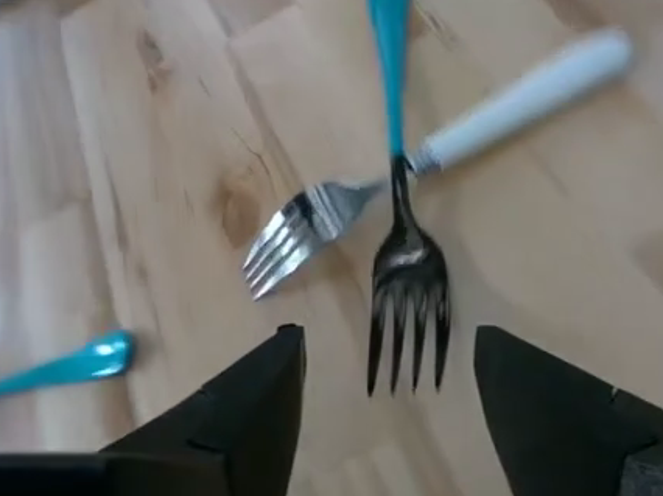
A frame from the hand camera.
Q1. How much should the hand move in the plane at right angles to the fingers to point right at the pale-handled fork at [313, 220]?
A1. Left by 24mm, up by 7mm.

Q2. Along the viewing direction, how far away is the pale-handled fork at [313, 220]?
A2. 182mm.

